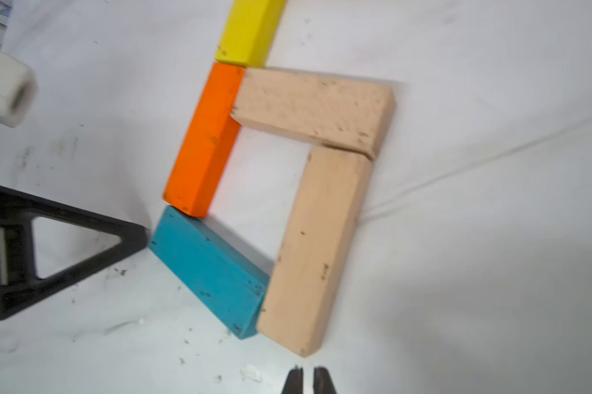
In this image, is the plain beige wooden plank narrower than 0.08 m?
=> yes
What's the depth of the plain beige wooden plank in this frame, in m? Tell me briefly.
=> 0.137 m, roughly.
